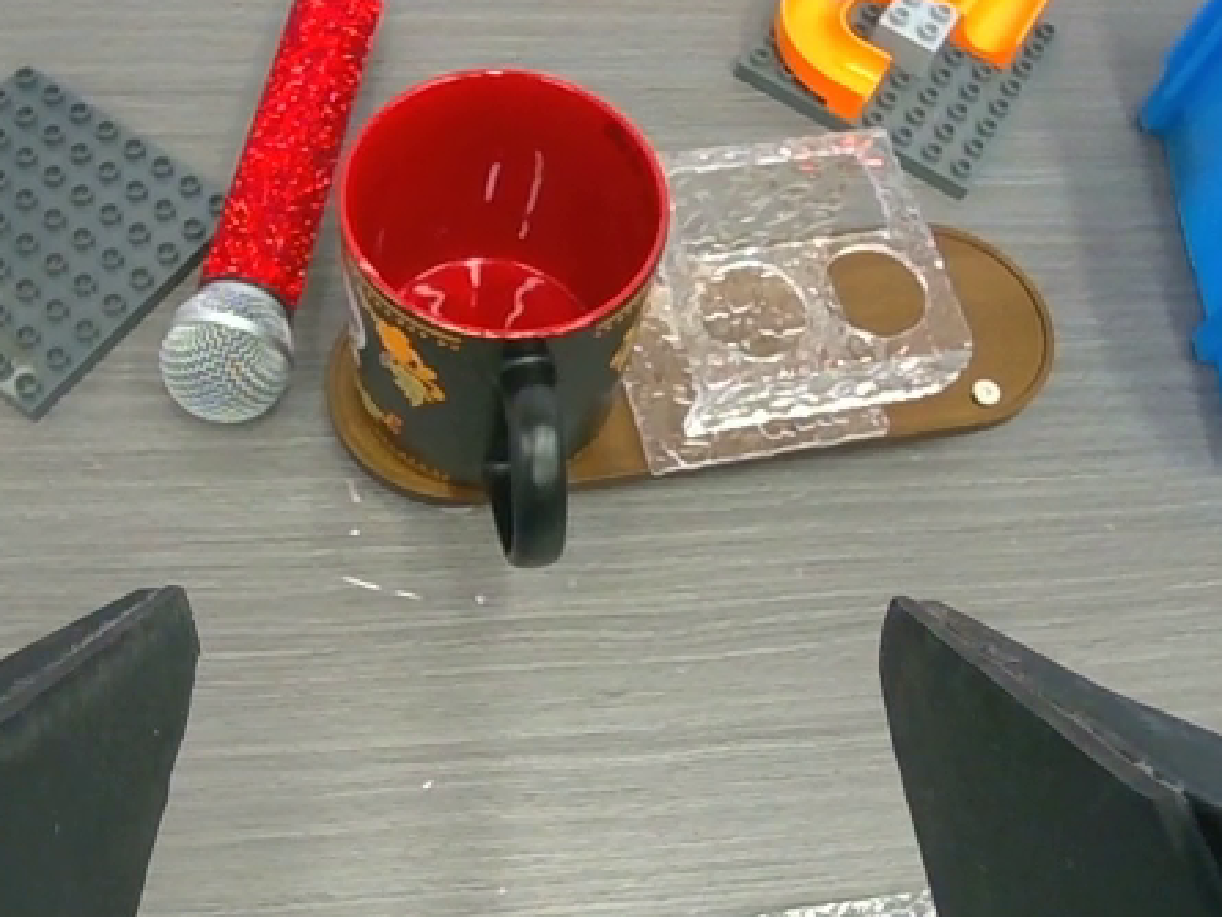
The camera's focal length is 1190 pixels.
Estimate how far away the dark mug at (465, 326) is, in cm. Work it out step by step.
Real size ≈ 14.3 cm
Opposite edges: (422, 469), (543, 76)
Size in pixels = √((543 − 422)² + (469 − 76)²) = 411 px
Distance from the camera = focal length × real size / size in pixels = 1190 × 14.3 / 411 = 41.4 cm
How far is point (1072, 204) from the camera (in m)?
0.577
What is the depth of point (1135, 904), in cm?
8.5
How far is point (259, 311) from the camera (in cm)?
45.0
